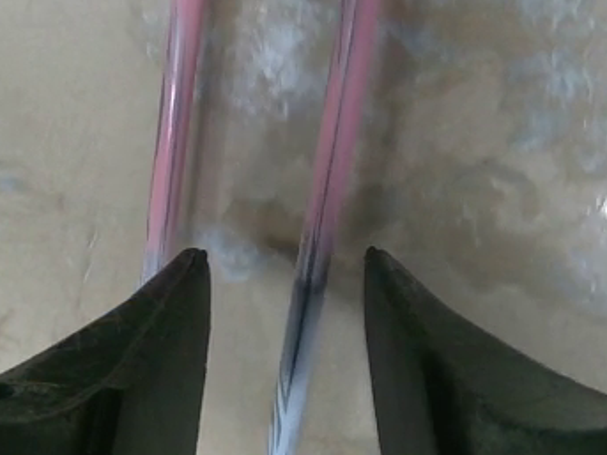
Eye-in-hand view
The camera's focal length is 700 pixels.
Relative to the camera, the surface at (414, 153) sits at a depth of 15.1 centimeters.
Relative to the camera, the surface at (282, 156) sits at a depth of 16.0 centimeters.
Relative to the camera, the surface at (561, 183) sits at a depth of 14.6 centimeters.
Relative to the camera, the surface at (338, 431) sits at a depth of 19.0 centimeters.
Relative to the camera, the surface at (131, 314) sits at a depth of 10.4 centimeters.
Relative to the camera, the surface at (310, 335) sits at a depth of 17.8 centimeters.
